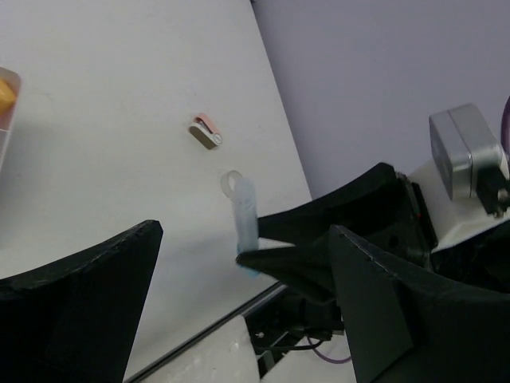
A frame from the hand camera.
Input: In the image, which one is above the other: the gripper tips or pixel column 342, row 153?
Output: pixel column 342, row 153
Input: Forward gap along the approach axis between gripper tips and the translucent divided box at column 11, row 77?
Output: 164 millimetres
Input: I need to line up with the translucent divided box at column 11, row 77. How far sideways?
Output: left by 207 millimetres
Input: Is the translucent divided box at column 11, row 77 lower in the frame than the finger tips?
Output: no
